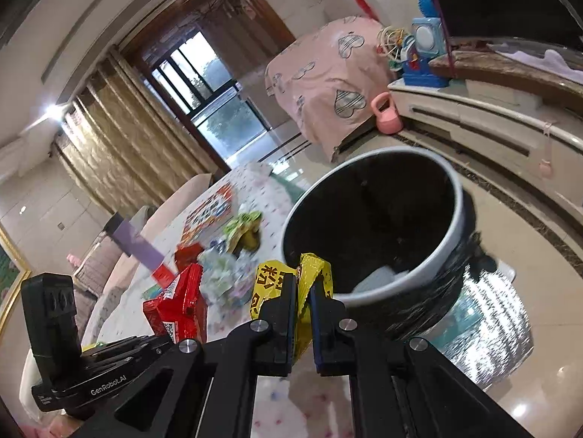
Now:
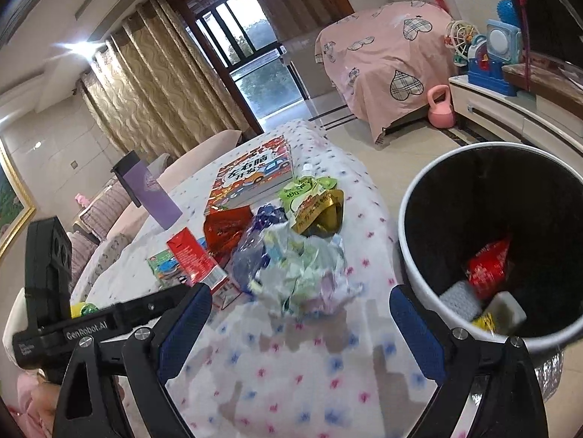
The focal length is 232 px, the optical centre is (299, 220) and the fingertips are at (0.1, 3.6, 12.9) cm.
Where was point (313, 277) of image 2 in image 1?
[225, 276]
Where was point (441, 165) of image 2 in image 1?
[323, 184]
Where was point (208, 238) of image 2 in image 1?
[178, 269]
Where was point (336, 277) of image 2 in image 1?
[235, 274]
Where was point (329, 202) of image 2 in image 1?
[245, 229]
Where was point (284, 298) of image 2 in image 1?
[215, 292]
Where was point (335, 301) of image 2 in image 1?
[237, 287]
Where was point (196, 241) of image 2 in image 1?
[171, 272]
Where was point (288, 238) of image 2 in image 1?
[213, 257]
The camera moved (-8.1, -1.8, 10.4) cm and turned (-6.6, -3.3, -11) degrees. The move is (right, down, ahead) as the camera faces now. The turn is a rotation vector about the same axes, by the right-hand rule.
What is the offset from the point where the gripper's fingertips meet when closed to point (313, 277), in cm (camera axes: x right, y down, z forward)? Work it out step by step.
In image 1: (225, 276)
Lens distortion: too large to triangulate
Depth ~ 14.3 cm
Right of the camera = (x - centre x) * depth / focal length = (313 - 299) * 14.3 / 232 = 0.9 cm
Down from the camera = (y - centre y) * depth / focal length = (277 - 220) * 14.3 / 232 = 3.5 cm
From the fingertips = (right, down, depth) - fingertips = (0.9, 3.5, 14.3) - (0.1, 3.6, 12.9) = (0.8, -0.1, 1.4) cm
Between the fingers? maybe
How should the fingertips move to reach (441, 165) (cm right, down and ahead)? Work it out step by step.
In image 1: (323, 184)
Lens distortion: too large to triangulate
Depth ~ 19.1 cm
Right of the camera ~ 13.9 cm
Down from the camera ~ -5.3 cm
From the fingertips = (right, down, depth) - fingertips = (13.9, -5.3, 19.1) - (0.1, 3.6, 12.9) = (13.8, -8.9, 6.2) cm
Between the fingers? no
